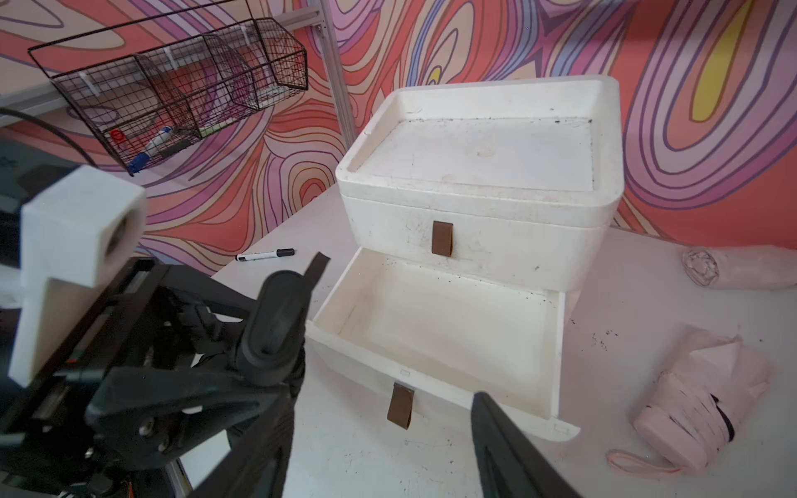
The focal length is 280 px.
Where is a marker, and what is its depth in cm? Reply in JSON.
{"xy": [278, 253], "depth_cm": 63.9}
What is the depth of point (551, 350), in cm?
25.5
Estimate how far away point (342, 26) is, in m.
0.71
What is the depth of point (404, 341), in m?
0.35
